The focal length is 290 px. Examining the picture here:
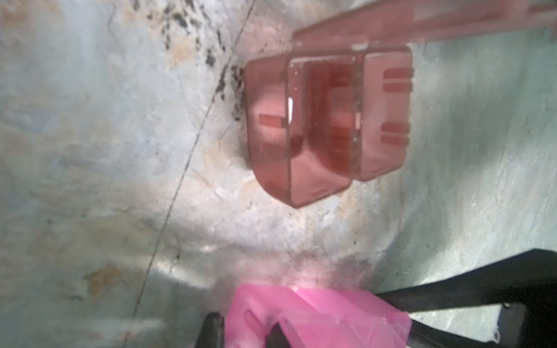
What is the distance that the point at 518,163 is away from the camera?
0.268 m

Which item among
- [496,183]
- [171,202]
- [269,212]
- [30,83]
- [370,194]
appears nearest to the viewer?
[30,83]

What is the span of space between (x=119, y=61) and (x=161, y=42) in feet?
0.037

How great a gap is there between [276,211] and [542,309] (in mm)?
129

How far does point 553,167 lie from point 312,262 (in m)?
0.342

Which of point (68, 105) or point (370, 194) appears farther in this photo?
point (370, 194)

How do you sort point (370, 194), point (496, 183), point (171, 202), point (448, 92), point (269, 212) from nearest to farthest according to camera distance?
point (171, 202), point (269, 212), point (370, 194), point (448, 92), point (496, 183)

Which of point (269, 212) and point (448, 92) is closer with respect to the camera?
point (269, 212)

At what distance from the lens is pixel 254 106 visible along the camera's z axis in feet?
0.274

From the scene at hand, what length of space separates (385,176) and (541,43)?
0.200 m

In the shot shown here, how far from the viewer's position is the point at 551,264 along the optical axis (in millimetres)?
150

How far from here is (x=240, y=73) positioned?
0.086 metres

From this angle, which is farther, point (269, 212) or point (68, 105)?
point (269, 212)

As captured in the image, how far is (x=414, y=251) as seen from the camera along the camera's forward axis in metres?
0.185

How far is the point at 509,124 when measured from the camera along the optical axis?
0.778ft

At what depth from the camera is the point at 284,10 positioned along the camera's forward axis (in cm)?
9.1

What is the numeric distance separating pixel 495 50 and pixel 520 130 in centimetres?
9.0

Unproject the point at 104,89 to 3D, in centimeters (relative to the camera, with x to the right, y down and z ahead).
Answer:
(-4.1, -1.9, 6.4)

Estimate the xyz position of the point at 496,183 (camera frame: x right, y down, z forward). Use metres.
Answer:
(0.161, 0.005, 0.245)

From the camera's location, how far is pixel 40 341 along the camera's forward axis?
0.068 metres

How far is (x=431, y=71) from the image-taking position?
15.3cm

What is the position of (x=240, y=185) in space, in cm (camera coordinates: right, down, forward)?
(-1.3, 0.3, 9.5)

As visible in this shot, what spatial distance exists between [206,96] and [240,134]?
0.016 meters
